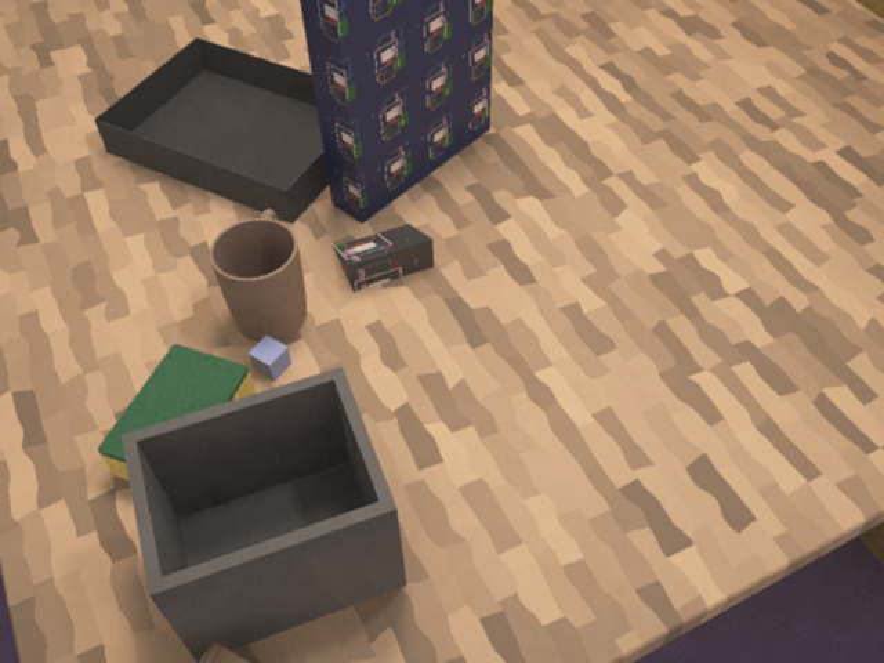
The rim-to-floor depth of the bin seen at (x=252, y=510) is 112 mm.
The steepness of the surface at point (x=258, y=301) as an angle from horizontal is 88 degrees.
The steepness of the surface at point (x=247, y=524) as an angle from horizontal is 0 degrees.
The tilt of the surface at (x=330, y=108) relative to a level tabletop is 90 degrees.
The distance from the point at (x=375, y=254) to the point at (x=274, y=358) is 139 mm.
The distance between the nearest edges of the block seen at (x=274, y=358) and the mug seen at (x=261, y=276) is 8 mm.
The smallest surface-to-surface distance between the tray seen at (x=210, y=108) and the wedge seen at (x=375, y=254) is 54 mm.
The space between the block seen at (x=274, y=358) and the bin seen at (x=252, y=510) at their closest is 97 mm.
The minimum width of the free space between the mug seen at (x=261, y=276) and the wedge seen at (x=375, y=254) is 44 mm.
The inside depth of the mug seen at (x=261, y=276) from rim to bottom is 86 mm.
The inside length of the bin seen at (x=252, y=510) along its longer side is 138 mm.
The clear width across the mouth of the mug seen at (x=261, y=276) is 69 mm.
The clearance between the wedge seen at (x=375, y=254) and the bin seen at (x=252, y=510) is 178 mm.
